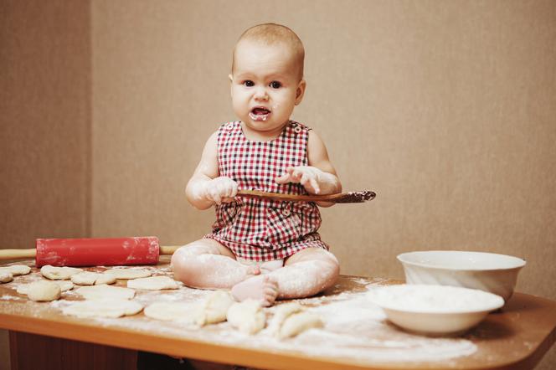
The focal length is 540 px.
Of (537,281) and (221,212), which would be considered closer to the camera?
(221,212)

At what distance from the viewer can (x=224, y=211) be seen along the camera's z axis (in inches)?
46.1

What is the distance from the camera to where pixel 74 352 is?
1049 mm

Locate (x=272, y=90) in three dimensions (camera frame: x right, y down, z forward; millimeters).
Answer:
(-11, -194, 1104)

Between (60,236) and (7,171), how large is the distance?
1.16 ft

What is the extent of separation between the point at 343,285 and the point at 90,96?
4.67ft

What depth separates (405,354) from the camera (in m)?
0.66

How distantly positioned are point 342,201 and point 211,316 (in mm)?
399

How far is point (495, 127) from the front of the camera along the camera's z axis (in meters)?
1.58

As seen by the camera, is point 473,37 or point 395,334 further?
point 473,37

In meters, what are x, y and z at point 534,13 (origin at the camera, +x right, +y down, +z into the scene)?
(0.73, -0.49, 1.52)

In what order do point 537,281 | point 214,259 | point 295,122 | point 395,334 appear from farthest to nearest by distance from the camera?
1. point 537,281
2. point 295,122
3. point 214,259
4. point 395,334

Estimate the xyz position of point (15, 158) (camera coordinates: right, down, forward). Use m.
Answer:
(-0.83, -0.08, 1.69)

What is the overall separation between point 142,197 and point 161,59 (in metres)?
0.52

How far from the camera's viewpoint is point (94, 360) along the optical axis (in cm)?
105

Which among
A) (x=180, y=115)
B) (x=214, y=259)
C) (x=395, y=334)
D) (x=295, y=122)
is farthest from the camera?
(x=180, y=115)

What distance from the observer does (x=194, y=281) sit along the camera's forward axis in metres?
1.02

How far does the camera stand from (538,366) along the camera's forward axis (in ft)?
5.16

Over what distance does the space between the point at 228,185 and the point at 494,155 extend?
95 cm

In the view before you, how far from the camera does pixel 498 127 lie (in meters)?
1.58

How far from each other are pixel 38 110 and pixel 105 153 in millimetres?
358

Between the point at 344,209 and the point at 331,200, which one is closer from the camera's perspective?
the point at 331,200

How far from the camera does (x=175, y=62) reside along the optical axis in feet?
6.43
